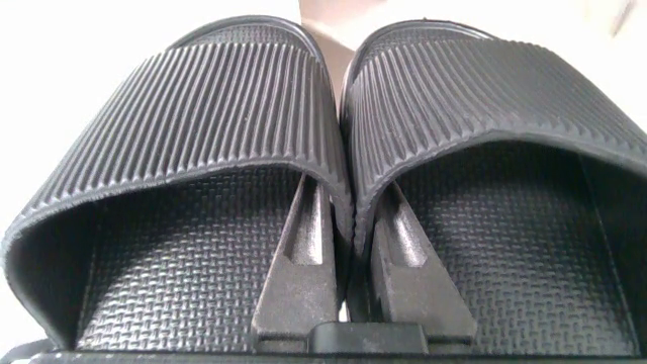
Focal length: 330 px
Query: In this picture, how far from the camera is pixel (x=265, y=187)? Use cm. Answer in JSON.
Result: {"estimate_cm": 14.3}
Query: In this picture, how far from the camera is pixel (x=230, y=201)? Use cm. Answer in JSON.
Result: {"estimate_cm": 13.9}
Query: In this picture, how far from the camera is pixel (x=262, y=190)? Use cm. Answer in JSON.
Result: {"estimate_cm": 14.3}
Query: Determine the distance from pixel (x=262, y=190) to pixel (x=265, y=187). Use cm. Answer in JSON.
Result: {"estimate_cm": 0.2}
